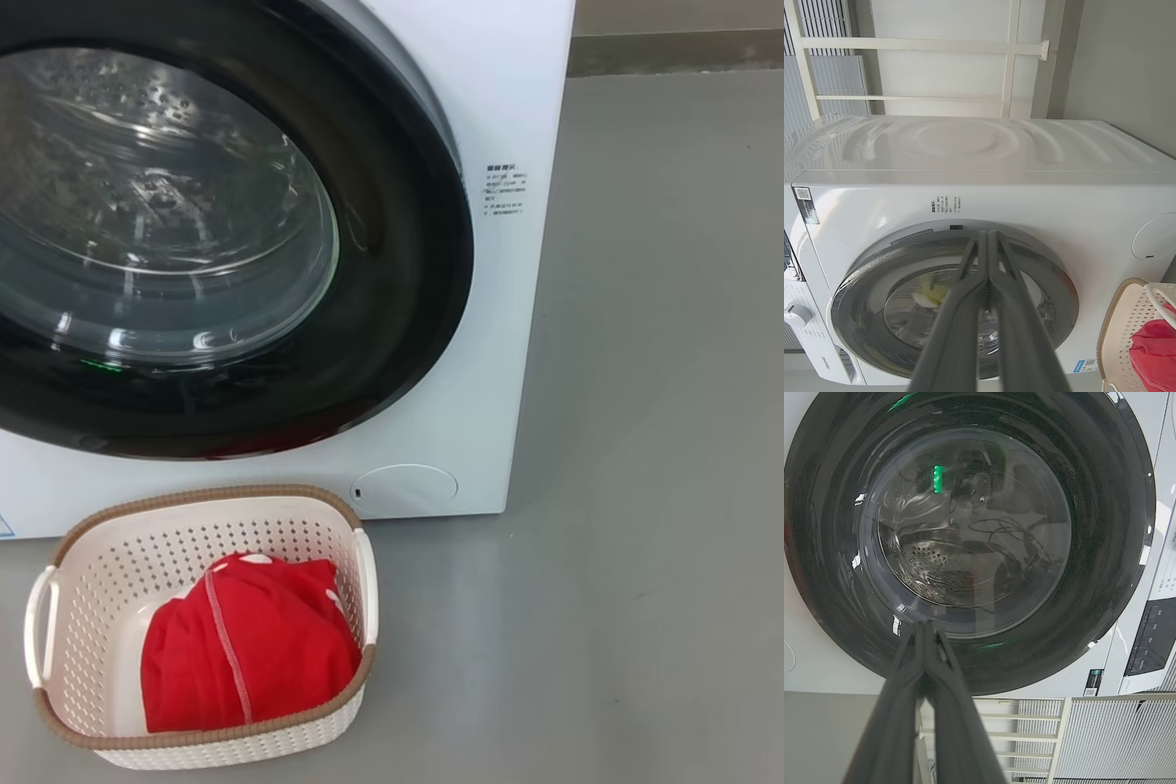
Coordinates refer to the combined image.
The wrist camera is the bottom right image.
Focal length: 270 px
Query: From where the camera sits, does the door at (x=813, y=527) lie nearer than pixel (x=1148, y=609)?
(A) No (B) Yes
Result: (B) Yes
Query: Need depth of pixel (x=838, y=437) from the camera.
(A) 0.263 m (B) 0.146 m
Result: (A) 0.263 m
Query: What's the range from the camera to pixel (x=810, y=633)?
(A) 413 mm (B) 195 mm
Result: (A) 413 mm
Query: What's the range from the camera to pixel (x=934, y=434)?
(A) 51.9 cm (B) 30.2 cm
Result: (B) 30.2 cm
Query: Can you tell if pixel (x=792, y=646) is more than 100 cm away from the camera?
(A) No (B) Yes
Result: (A) No
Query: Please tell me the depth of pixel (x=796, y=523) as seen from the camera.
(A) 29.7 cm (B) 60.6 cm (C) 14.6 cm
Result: (A) 29.7 cm
